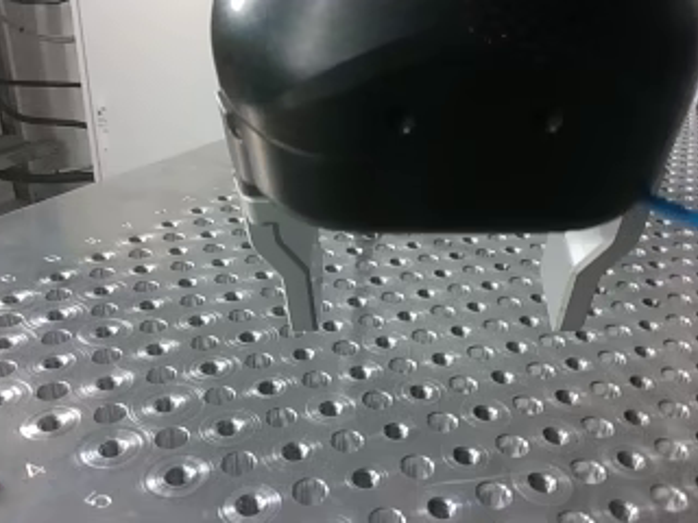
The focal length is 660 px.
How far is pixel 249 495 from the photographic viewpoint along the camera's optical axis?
0.512 ft

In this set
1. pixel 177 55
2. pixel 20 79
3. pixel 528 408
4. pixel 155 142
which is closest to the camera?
pixel 528 408

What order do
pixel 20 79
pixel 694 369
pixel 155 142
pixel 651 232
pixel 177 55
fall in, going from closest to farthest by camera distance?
pixel 694 369, pixel 651 232, pixel 177 55, pixel 155 142, pixel 20 79

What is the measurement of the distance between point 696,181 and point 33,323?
37.5cm

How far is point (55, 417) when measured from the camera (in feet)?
0.585

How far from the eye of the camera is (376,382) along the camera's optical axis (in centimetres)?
19.9

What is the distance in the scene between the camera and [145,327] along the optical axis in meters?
0.222

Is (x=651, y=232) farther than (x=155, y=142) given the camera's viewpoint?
No

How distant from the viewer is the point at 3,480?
0.515 feet

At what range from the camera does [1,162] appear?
1904mm

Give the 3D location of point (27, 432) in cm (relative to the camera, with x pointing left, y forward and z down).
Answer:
(8.1, 17.2, 4.3)

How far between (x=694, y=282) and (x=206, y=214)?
218mm

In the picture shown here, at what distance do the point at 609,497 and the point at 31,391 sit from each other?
0.512ft

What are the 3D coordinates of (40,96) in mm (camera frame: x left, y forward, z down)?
(865, 1941, -462)

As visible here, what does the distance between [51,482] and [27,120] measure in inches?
79.46

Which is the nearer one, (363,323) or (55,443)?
(55,443)

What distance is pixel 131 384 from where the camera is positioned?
192mm

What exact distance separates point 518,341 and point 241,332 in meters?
0.094

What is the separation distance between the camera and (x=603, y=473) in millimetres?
168

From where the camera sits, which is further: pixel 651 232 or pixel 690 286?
pixel 651 232

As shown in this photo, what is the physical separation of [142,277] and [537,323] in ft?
0.481

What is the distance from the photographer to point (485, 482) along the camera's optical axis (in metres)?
0.163

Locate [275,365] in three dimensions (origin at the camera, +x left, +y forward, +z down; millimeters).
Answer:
(22, 205, 32)
